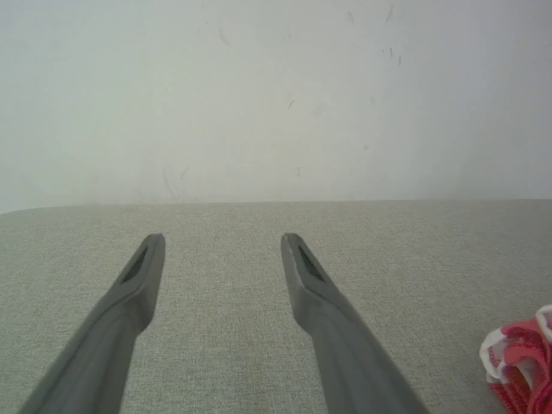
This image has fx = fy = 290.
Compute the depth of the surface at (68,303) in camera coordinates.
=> Approximately 23.3 centimetres
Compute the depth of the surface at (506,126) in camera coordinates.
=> Approximately 62.6 centimetres
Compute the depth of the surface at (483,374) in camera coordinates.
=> Approximately 21.1 centimetres
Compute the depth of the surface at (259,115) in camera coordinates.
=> Approximately 54.4 centimetres
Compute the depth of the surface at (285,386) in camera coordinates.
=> Approximately 19.0 centimetres
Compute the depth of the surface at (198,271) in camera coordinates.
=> Approximately 28.1 centimetres
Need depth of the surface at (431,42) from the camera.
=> Approximately 52.8 centimetres
